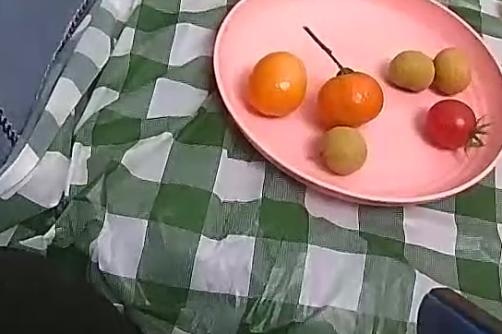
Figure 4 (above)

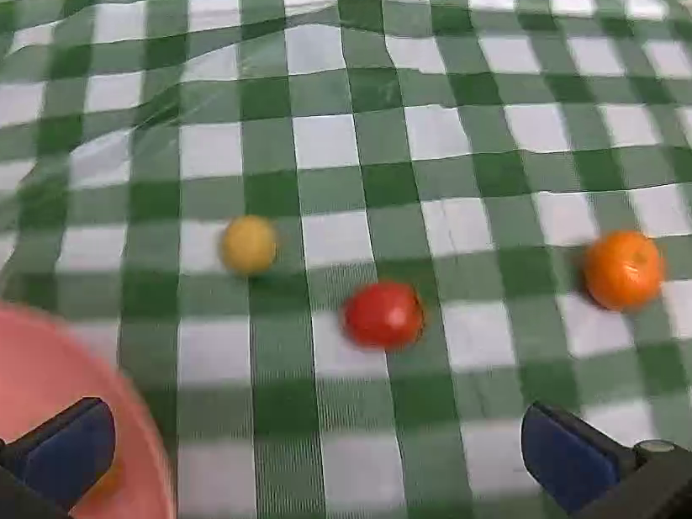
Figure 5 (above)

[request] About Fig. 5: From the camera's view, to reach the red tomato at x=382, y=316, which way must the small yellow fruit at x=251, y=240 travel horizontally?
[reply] right
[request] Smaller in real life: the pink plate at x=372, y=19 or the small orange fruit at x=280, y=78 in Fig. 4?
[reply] the small orange fruit
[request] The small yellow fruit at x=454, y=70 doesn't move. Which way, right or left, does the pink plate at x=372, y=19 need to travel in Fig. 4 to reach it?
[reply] right
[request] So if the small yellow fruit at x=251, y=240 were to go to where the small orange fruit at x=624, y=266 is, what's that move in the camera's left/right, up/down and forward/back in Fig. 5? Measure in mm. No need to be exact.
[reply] right 177 mm, down 12 mm, back 25 mm
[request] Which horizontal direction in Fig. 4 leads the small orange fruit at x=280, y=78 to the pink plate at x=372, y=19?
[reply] right
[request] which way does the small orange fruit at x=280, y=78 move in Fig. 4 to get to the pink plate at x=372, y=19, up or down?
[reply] up
